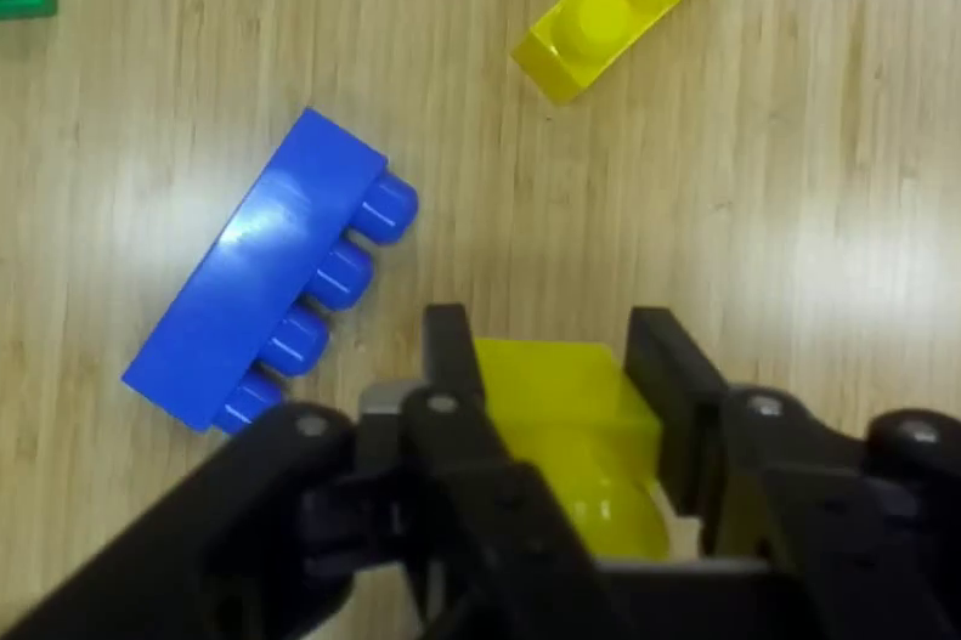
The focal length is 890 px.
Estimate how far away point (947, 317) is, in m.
0.386
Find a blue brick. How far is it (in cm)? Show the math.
Pixel: (259, 272)
Edge pixels: (182, 422), (370, 148)
Apparent size = √((370 - 182)² + (422 - 148)²) = 332 px
Physical size ≈ 12.5 cm
Depth = focal length · physical size / apparent size = 890 · 12.5 / 332 = 33.5 cm
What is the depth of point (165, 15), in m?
0.368
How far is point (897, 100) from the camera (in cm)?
38.6
